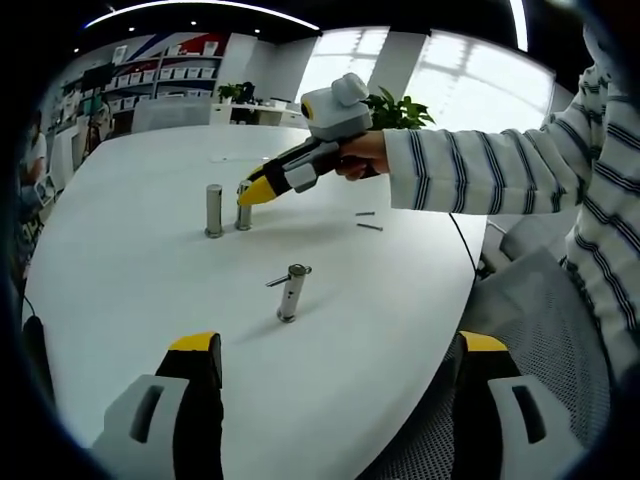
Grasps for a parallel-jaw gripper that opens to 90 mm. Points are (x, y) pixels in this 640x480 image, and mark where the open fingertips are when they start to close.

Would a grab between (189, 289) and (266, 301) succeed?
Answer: No

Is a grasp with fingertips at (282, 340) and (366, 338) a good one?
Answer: No

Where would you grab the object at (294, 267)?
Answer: [[268, 273], [305, 323]]

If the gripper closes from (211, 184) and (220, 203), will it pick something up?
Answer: No

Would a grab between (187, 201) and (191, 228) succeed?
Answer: No

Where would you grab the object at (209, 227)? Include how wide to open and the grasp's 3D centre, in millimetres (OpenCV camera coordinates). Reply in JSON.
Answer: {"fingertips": [[197, 210], [229, 209]], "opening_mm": 41, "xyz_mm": [-146, -41, 227]}

